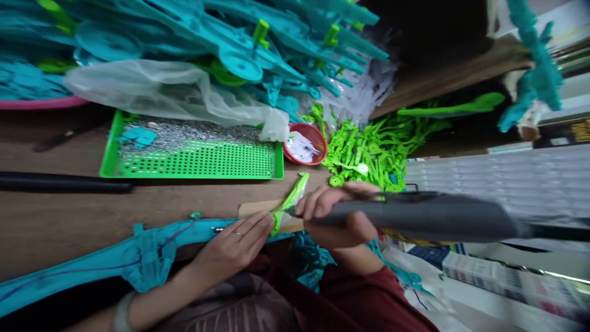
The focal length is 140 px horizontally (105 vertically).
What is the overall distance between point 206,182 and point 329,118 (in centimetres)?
43.0

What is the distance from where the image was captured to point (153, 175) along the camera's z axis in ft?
0.69

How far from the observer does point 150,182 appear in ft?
0.69

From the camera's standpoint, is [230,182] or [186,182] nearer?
[186,182]

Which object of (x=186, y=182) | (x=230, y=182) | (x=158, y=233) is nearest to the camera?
(x=158, y=233)

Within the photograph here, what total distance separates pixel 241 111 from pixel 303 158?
20.4 cm

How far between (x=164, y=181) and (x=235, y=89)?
0.23 m

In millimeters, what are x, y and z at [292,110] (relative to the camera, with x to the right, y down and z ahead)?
(10, -176, 338)

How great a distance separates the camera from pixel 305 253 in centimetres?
53.6

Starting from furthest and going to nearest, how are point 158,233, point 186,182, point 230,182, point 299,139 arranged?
1. point 299,139
2. point 230,182
3. point 186,182
4. point 158,233

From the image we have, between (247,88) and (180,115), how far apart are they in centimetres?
13.4

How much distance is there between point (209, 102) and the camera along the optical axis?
0.20 meters

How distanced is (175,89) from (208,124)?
7.0 cm

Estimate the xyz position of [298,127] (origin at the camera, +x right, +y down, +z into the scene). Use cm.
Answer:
(2.4, -12.9, 35.2)

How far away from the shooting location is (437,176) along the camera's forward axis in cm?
59.8

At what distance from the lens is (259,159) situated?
31.0 cm

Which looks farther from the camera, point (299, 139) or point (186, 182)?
point (299, 139)

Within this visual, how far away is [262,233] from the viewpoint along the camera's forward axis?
0.23 meters

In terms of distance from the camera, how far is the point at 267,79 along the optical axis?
0.704ft

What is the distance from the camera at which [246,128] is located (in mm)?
292

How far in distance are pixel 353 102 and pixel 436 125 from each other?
1.099 ft

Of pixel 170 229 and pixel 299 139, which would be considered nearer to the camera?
pixel 170 229

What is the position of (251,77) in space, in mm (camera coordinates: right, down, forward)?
(-40, -131, 157)
